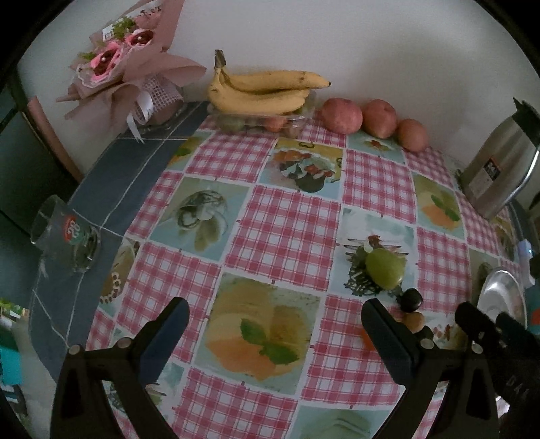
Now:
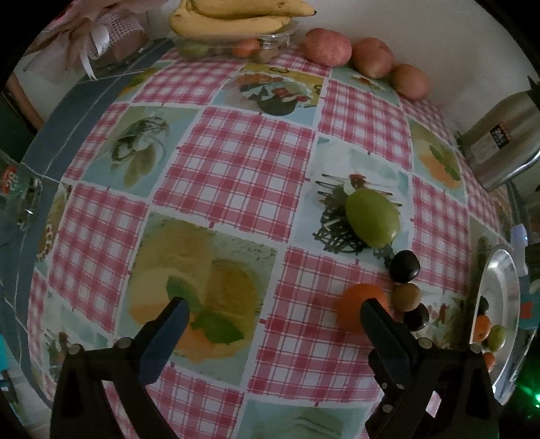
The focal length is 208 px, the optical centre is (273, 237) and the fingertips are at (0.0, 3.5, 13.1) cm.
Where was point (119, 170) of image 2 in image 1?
[187, 235]
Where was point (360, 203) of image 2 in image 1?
[375, 259]
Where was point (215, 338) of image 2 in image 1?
[276, 360]
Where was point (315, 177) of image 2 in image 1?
[343, 242]
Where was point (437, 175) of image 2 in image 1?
[438, 221]
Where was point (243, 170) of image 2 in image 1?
[291, 240]
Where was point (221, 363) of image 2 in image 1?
[281, 379]
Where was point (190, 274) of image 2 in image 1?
[258, 317]
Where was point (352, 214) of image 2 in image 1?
[370, 267]
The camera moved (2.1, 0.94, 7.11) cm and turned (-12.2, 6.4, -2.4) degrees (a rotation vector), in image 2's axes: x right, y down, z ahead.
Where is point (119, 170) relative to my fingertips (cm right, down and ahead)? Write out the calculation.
Match in image 1: (187, 235)
Lens distortion: too large to triangulate
Estimated depth ≈ 16.0 cm
Right of the camera ≈ -15.7 cm
Down from the camera ≈ -6.8 cm
From the fingertips = (right, down, depth) - fingertips = (-15.7, -6.8, 16.0) - (0.0, 3.5, 13.1) = (-15.7, -10.3, 2.9) cm
If I closed now, would that point be between the fingertips? no
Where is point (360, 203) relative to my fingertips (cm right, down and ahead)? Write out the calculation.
Match in image 1: (375, 259)
Lens distortion: too large to triangulate
Estimated depth ≈ 14.4 cm
Right of the camera ≈ 6.5 cm
Down from the camera ≈ -2.6 cm
From the fingertips = (right, down, depth) - fingertips = (6.5, -2.6, 14.4) - (0.0, 3.5, 13.1) = (6.5, -6.1, 1.3) cm
If I closed now, would that point be between the fingertips? no
